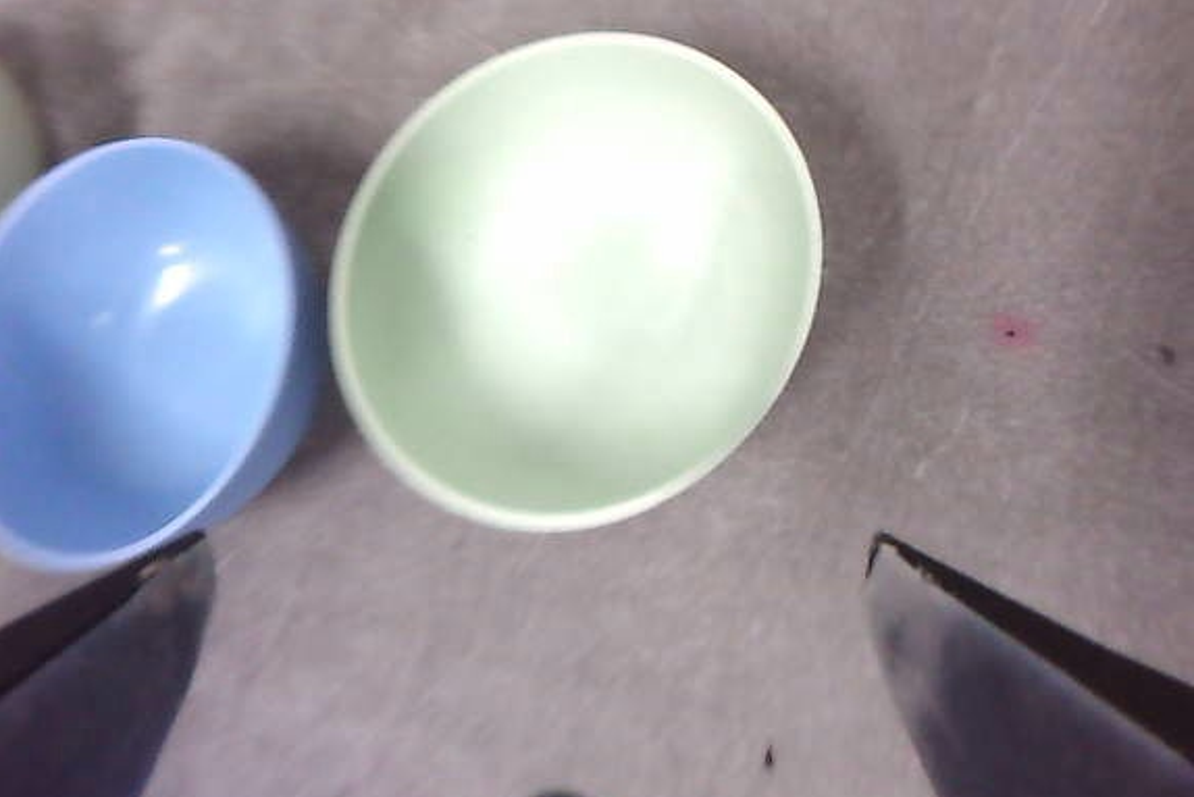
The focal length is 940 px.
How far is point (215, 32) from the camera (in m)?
0.383
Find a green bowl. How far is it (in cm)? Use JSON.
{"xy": [577, 279], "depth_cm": 30.6}
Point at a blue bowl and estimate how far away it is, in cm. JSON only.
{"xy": [134, 352], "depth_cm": 35.2}
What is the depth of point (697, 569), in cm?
27.8
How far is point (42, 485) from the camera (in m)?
0.317
